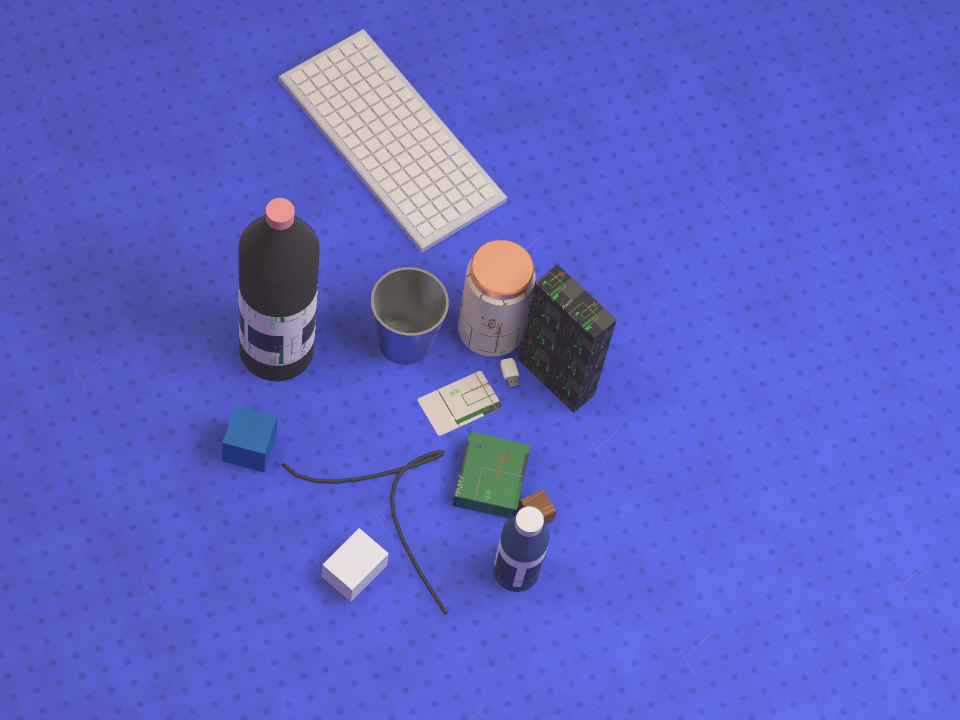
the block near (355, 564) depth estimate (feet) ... 9
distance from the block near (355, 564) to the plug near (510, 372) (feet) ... 1
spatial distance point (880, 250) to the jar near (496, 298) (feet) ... 2
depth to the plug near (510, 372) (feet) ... 9
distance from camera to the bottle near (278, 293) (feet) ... 8
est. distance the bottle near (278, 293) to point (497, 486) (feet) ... 1
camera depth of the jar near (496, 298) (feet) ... 9
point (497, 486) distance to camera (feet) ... 9
